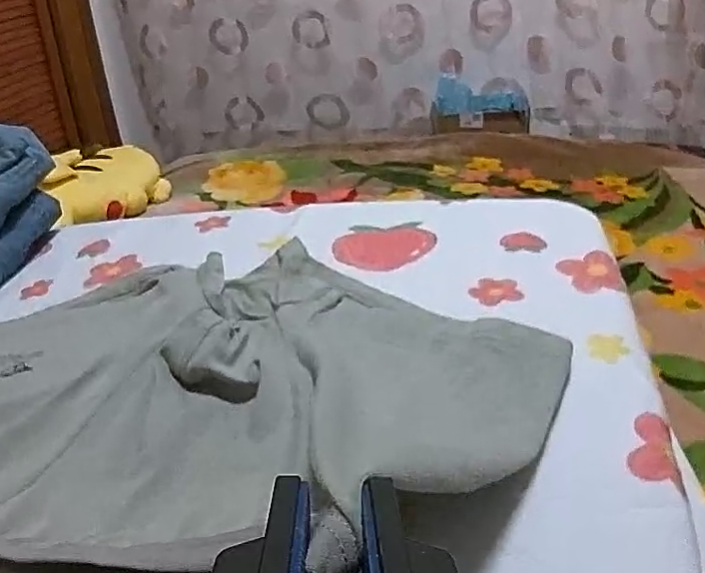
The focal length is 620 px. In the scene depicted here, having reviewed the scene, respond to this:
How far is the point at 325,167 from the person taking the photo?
1.463 m

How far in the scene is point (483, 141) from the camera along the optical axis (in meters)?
1.518

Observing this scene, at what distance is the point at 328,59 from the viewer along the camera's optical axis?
2.141 m

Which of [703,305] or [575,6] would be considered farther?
[575,6]

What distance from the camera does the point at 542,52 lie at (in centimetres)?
195.8

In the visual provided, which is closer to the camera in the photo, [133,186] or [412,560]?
[412,560]

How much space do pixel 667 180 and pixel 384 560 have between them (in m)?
1.403

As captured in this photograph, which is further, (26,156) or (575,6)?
(575,6)

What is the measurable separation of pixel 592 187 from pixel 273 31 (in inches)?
52.76

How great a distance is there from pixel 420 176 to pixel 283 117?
106.2 cm

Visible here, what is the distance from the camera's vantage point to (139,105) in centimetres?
239.6

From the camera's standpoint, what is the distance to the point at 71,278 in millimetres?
515

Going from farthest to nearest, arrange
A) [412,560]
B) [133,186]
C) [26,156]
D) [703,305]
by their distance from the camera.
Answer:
1. [133,186]
2. [703,305]
3. [26,156]
4. [412,560]

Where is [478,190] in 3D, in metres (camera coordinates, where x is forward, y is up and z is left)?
(1.283, 0.197, -0.255)

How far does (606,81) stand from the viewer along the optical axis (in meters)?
1.928

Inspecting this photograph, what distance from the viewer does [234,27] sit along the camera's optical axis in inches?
84.71

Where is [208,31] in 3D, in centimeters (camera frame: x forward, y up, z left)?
(218.3, 93.8, 50.9)

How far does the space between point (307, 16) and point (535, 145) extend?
1.024m

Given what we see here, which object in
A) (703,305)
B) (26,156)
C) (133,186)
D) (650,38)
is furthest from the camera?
(650,38)

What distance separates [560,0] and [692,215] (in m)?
1.081

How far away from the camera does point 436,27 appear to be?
6.601 ft

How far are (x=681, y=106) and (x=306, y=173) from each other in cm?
131.5

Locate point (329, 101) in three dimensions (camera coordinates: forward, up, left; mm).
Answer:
(2211, 653, 77)
